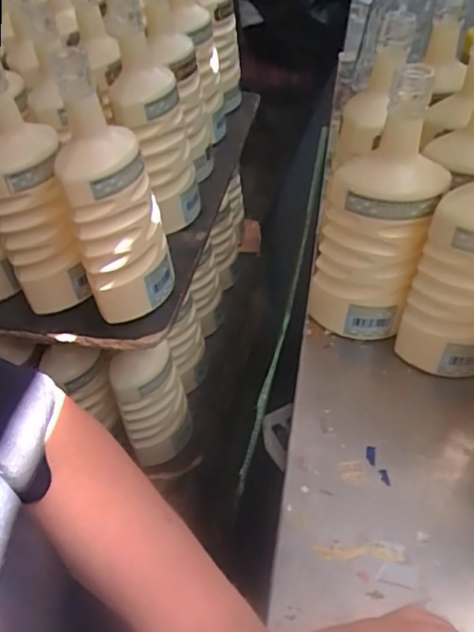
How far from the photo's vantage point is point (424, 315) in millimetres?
489

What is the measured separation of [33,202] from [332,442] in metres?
0.34

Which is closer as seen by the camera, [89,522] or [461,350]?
[89,522]

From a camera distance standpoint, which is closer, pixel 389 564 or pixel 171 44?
pixel 389 564

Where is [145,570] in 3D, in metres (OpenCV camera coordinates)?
(-0.051, 0.143, 0.306)

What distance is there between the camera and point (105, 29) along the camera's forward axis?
0.60 meters

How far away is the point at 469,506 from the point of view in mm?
438

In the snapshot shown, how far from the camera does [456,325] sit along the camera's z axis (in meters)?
0.48

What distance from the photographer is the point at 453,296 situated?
0.46 metres

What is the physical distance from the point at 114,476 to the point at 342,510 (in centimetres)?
18.9

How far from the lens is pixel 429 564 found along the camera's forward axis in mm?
403

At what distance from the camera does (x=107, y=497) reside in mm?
333

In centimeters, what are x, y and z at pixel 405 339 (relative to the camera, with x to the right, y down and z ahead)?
(15.9, 2.2, 52.0)

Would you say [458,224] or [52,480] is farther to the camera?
[458,224]

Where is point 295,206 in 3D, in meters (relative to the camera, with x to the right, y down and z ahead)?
(0.165, -0.307, 1.541)

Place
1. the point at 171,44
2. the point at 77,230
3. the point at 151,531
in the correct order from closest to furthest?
the point at 151,531
the point at 77,230
the point at 171,44

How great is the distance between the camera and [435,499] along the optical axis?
0.44 m

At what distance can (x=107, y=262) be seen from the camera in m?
0.50

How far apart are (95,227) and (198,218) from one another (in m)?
0.22

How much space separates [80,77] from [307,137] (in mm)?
1139

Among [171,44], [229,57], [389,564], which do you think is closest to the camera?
[389,564]

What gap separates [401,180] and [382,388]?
0.647 ft

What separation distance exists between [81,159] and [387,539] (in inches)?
15.05
